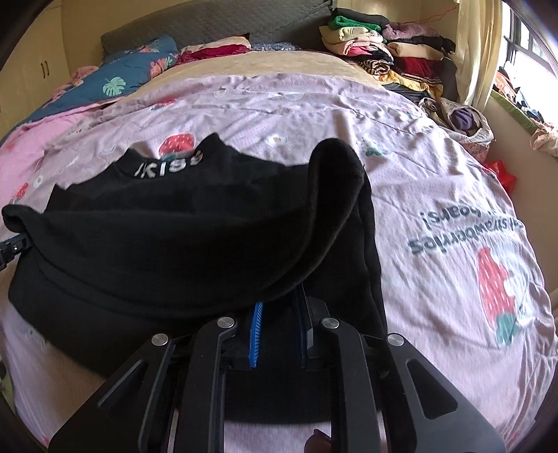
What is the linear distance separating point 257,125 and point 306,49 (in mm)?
1600

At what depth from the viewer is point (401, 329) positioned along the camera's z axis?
0.394ft

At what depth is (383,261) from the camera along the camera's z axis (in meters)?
0.160

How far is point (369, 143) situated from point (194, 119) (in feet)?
0.957

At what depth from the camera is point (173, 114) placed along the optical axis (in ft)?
1.166

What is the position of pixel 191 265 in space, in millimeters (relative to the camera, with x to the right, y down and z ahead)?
(-58, 25, 136)

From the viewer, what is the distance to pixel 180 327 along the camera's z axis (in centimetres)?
11.6

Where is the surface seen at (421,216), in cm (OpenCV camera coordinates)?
(15.4, -1.3, 19.1)

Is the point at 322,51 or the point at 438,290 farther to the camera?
the point at 322,51

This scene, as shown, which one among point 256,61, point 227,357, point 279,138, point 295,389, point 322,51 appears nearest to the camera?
point 227,357

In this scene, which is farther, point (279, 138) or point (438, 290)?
point (279, 138)

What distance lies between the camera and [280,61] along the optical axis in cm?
79.8

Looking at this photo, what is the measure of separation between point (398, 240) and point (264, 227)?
0.125 m

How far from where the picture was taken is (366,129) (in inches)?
12.24

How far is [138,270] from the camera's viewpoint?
0.133m

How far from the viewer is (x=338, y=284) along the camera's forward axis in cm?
12.1

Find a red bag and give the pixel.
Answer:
(502,174)

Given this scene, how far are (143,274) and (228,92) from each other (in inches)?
17.97
